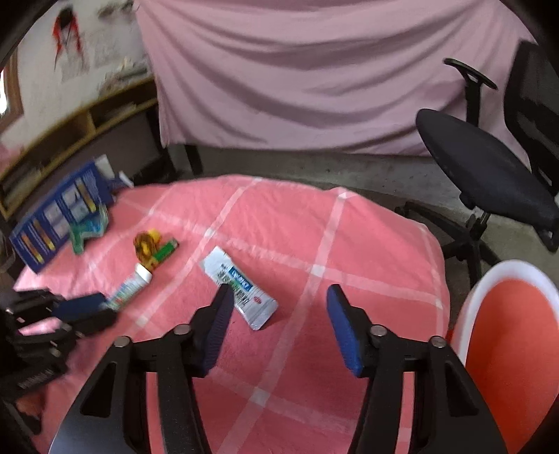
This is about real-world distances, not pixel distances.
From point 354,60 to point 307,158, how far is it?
0.546 metres

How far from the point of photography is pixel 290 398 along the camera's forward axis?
9.2 centimetres

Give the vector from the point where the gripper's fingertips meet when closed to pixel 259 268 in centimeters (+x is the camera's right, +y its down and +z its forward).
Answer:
(-1.5, -1.0, 3.8)

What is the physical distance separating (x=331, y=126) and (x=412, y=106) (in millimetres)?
352

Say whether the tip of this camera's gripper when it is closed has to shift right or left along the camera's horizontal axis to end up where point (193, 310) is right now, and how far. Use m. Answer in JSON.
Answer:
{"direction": "left", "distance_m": 0.062}

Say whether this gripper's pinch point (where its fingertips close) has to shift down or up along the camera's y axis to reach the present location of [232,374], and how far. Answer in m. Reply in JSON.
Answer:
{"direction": "down", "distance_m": 0.046}

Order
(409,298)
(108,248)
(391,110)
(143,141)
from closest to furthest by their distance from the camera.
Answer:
(409,298) < (108,248) < (391,110) < (143,141)

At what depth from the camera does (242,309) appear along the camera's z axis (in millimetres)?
138

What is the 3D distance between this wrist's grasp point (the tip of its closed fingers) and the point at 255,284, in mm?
31

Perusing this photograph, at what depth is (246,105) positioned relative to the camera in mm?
823

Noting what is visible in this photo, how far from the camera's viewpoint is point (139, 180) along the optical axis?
1175 millimetres

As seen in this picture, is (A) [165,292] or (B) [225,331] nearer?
(B) [225,331]

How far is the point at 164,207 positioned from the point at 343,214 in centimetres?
20.7

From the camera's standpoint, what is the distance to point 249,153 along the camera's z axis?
1117 millimetres

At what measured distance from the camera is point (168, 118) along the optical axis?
2.957ft

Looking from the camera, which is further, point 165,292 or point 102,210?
point 102,210

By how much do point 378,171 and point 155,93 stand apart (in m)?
1.184

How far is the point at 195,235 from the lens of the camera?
0.654 ft

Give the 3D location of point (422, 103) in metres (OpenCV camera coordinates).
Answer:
(0.544, -0.486, 0.554)

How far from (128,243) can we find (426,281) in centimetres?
29.2

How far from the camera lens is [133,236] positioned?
0.204m

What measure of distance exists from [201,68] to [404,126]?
906 millimetres

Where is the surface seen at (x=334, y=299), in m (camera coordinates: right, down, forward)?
(0.029, 0.033, 0.102)

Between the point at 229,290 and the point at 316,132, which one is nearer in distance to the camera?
the point at 229,290

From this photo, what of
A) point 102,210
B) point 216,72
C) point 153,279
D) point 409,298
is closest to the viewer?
point 409,298

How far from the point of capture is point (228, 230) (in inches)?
7.83

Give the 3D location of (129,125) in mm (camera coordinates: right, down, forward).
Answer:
(-924, -674, 978)
